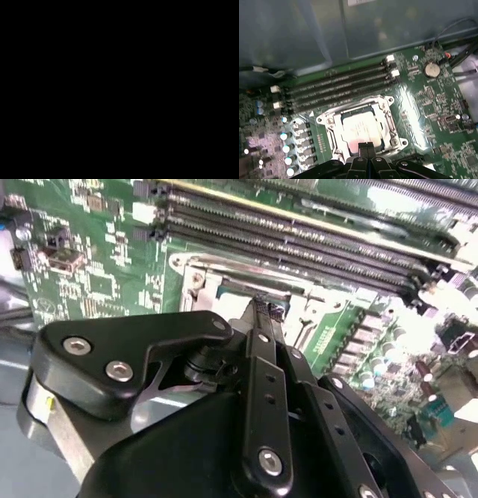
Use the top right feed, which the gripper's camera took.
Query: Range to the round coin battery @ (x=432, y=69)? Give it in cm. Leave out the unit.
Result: 19.7
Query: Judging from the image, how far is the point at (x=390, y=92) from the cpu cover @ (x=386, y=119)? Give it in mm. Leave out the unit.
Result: 37
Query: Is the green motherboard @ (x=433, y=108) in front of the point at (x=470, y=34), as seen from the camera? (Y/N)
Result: Y
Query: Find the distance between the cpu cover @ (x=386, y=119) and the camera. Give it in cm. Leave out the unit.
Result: 18.3
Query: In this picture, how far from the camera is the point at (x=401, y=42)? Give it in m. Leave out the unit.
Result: 0.192
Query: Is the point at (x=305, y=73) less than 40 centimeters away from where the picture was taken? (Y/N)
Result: Y
